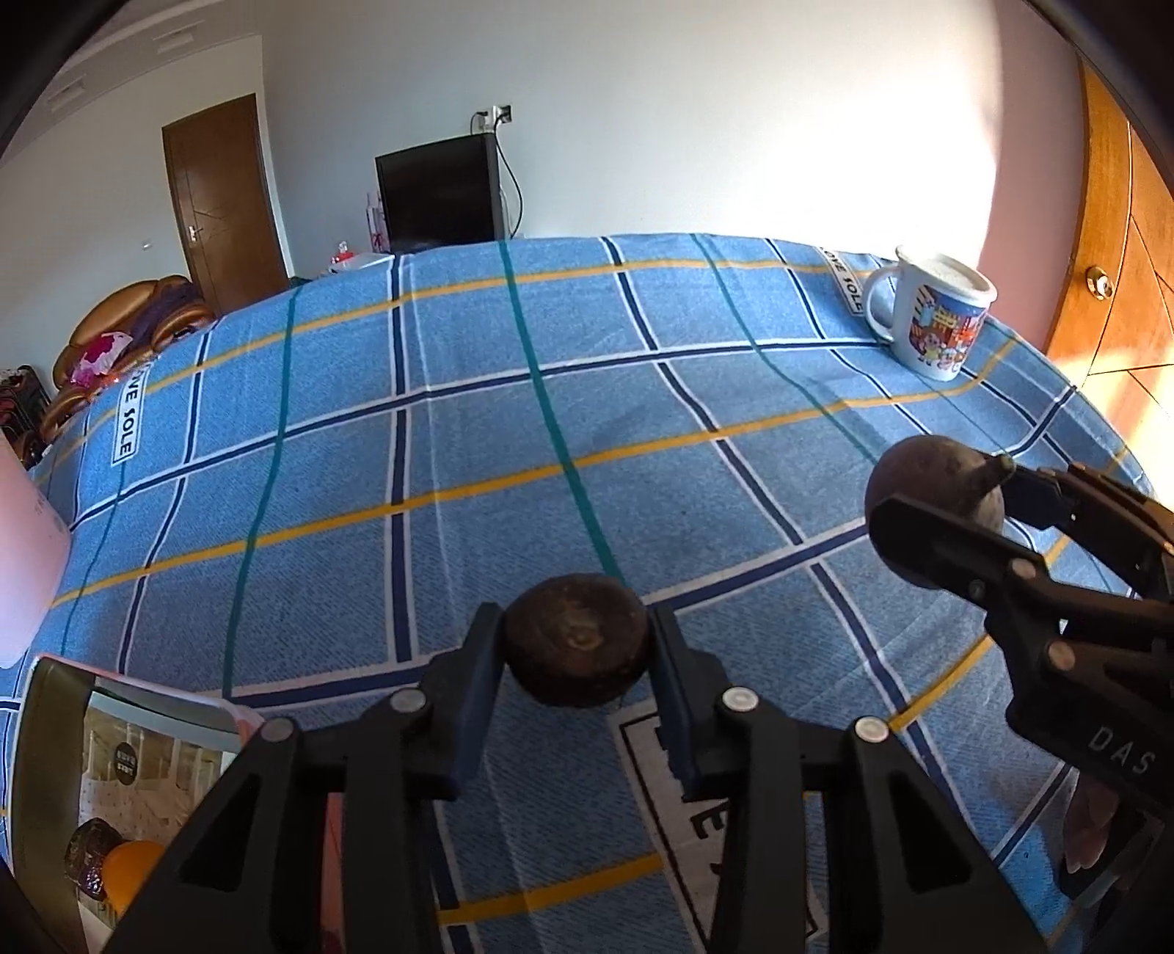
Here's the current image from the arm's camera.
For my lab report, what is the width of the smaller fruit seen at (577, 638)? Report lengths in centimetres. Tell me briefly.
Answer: I'd put it at 3.5 centimetres.
